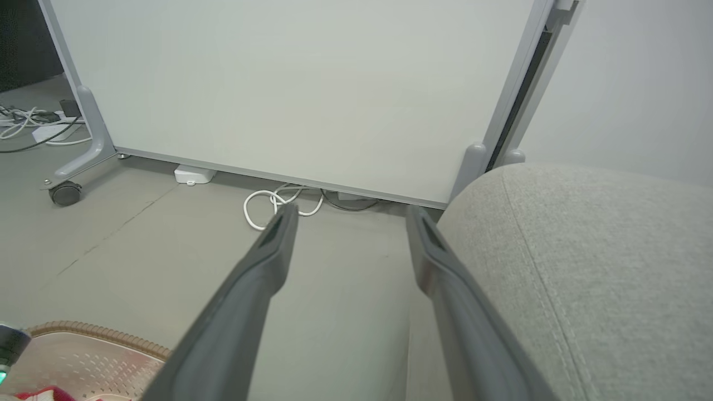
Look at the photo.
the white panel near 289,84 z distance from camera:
22.2 inches
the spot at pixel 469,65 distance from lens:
19.1 inches
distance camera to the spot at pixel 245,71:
22.3 inches
